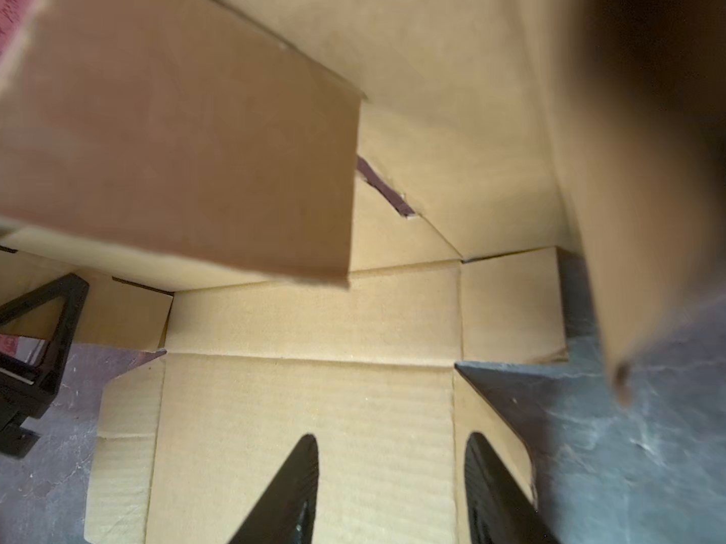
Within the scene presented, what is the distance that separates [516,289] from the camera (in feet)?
0.498

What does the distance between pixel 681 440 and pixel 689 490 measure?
0.015m

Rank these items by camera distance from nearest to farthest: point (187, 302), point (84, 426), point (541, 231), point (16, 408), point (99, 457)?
point (541, 231), point (16, 408), point (187, 302), point (99, 457), point (84, 426)

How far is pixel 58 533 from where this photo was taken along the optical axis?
0.386 m

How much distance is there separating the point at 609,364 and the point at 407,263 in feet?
0.328

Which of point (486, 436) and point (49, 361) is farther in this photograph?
point (49, 361)

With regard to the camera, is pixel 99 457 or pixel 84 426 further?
pixel 84 426

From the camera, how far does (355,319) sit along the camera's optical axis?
203 mm

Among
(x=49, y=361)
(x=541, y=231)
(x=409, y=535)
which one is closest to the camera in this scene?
(x=541, y=231)

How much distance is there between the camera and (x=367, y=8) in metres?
0.057

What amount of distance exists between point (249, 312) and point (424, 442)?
6.05 inches

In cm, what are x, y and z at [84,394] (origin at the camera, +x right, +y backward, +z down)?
(-30.7, -40.6, 12.6)

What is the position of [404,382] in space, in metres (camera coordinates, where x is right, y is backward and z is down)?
(0.022, -0.179, 0.054)

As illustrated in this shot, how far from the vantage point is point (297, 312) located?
0.756 ft

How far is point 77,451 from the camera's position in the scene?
1.290 ft

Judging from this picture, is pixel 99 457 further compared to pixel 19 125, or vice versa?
pixel 99 457

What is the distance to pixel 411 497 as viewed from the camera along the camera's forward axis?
0.168m

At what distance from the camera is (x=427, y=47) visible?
0.203 ft

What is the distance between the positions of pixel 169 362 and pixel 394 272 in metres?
0.233

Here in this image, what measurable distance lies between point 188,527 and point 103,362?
8.47 inches

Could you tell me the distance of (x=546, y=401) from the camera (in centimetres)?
14.2

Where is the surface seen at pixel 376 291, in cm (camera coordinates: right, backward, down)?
(0.8, -19.8, 1.0)

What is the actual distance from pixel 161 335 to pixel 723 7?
408 millimetres
